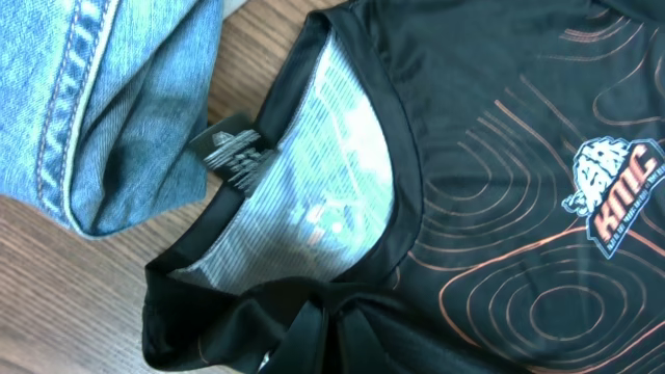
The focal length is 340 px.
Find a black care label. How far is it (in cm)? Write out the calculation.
Position in the image: (232, 149)
Edge pixels: (215, 172), (261, 137)
Apparent size = sqrt((261 - 215)**2 + (172 - 137)**2) = 58 px
True size ~ 2.8 cm
Depth = focal length * true size / apparent size = 340 * 2.8 / 58 = 16.4 cm
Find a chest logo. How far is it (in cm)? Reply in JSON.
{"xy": [619, 165], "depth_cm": 21.4}
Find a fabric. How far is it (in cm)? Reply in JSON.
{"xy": [504, 282], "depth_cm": 20.8}
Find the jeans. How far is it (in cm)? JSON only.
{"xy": [107, 60], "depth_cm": 10.9}
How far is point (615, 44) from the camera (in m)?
0.21
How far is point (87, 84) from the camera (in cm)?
10.8
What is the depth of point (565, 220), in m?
0.21
